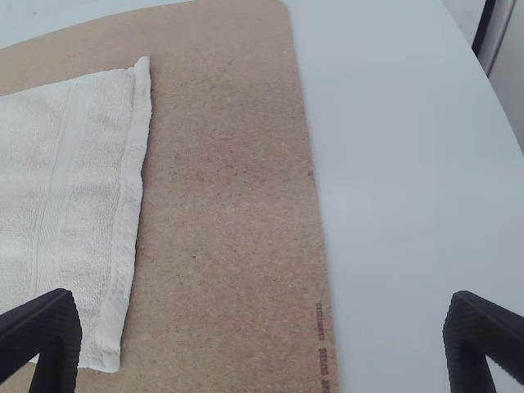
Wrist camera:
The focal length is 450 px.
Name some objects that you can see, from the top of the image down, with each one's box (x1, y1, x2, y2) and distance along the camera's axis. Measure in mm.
- brown fiberboard sheet: [0, 0, 337, 393]; 284 mm
- white towel: [0, 57, 151, 373]; 344 mm

